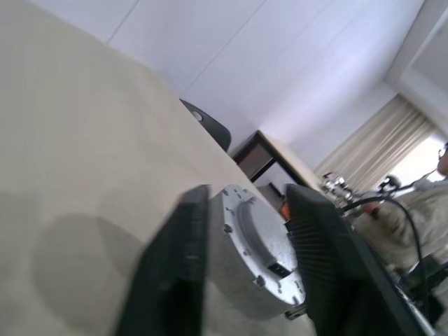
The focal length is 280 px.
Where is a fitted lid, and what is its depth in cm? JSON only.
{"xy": [262, 234], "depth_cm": 18.4}
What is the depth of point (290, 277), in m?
0.19
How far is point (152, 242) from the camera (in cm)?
7.9
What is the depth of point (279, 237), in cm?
19.9
